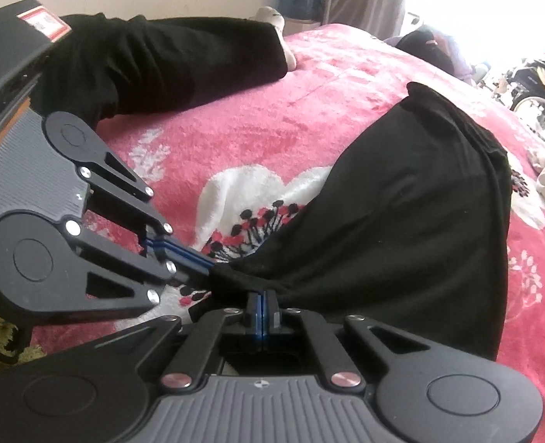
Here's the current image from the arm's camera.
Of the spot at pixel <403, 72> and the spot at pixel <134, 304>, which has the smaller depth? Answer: spot at pixel <134, 304>
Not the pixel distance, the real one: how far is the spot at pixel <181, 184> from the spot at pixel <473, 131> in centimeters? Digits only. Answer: 46.6
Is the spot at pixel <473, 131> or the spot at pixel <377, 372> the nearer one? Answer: spot at pixel <377, 372>
